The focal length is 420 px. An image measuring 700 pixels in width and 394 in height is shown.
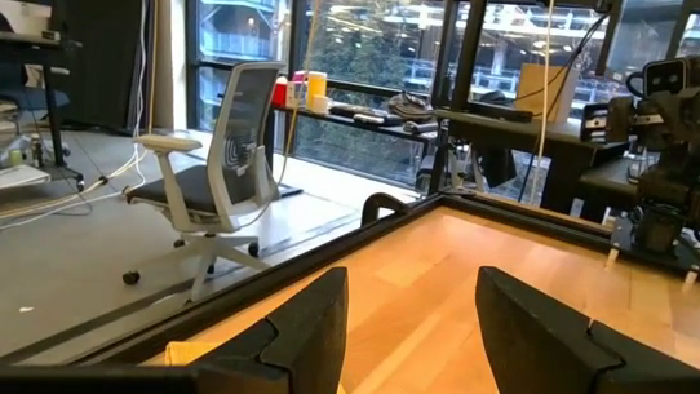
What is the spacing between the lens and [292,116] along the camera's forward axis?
8.637 feet

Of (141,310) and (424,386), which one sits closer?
(424,386)

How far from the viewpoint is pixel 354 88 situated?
3883 millimetres

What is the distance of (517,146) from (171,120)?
4.54 metres

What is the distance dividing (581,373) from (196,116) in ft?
17.73

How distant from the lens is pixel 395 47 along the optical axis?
145.15 inches

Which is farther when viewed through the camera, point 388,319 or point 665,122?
point 665,122

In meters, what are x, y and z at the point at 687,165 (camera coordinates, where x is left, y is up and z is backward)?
(-0.487, 0.045, -0.570)

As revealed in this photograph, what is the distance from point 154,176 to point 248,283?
3.53 meters

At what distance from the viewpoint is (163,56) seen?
4680 millimetres

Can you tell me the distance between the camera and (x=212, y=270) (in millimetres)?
2162

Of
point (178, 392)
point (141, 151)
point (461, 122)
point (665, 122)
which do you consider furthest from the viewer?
point (141, 151)

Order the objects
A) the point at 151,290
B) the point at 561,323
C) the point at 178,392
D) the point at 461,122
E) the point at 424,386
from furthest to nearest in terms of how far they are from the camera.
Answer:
the point at 151,290 > the point at 461,122 > the point at 424,386 > the point at 561,323 > the point at 178,392

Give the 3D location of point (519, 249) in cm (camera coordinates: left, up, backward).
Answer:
(-27.0, -8.4, -64.4)

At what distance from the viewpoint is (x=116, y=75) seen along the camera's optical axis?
412.9 cm

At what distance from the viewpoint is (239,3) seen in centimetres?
454.5

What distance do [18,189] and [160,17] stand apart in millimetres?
2406

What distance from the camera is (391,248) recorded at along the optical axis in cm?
60.0

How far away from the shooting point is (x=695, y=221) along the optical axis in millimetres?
587

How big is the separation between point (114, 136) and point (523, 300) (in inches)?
209.68

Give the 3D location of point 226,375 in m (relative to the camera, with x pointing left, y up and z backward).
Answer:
(0.012, -0.017, -0.040)

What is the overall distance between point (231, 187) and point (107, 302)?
0.75 metres

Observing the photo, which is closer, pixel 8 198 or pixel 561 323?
pixel 561 323
